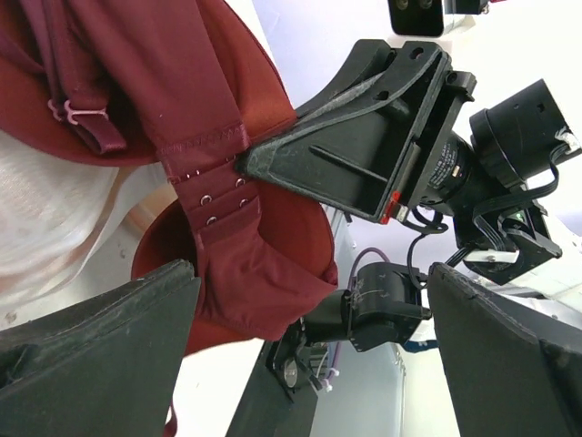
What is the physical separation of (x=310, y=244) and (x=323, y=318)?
0.835 ft

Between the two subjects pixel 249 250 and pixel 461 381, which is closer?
pixel 461 381

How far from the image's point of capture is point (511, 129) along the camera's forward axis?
244 millimetres

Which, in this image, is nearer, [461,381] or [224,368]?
[461,381]

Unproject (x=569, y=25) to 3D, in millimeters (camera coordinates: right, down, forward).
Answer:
(386, -268, 513)

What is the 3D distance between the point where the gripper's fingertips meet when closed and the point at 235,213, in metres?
0.049

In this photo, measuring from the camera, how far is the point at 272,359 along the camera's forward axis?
0.411 m

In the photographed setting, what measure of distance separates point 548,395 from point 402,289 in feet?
1.221

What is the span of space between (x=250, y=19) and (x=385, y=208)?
1.375ft

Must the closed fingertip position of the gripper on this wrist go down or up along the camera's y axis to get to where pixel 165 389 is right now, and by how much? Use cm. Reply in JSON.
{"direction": "down", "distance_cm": 3.3}

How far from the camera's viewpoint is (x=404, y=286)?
42.8cm

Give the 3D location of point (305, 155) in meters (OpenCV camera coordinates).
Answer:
(0.007, -0.030, 0.190)

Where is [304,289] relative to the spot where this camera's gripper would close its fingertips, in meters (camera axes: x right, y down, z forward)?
(0.001, 0.024, 0.088)

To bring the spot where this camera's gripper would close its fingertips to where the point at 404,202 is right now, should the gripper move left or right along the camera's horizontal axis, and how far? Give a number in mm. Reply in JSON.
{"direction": "right", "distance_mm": 57}

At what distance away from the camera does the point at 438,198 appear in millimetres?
268

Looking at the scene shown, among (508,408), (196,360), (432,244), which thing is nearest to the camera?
(508,408)

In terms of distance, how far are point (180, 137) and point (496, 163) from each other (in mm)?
203

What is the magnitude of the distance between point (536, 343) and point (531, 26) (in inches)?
23.71

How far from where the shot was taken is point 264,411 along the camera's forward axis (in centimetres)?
38.6

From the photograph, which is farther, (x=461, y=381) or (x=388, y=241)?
(x=388, y=241)

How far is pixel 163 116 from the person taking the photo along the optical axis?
161 millimetres

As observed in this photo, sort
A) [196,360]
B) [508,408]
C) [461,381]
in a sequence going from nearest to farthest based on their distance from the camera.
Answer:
1. [508,408]
2. [461,381]
3. [196,360]

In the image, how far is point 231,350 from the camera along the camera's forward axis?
0.362 m

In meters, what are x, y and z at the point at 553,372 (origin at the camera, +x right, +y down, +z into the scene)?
(0.044, 0.026, 0.062)

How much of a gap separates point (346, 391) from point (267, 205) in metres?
0.483

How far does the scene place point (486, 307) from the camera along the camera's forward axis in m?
0.092

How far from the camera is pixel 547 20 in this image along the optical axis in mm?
507
